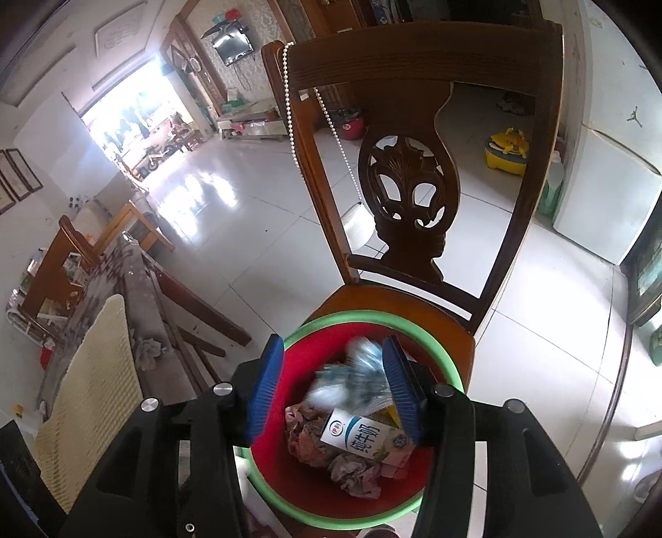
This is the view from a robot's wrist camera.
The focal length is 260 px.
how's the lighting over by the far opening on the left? very bright and washed out
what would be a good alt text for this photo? a two-fingered gripper hovers over a bin of rubbish in a tiled room with carved wooden furniture.
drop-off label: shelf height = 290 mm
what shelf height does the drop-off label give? 290 mm
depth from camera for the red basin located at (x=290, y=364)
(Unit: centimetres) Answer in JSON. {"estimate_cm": 32.1}
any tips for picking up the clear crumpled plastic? pinch it gently and lift it slowly, since it's light and can slip or snag on things around it.
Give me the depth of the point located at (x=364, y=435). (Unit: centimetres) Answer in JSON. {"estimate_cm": 25.6}
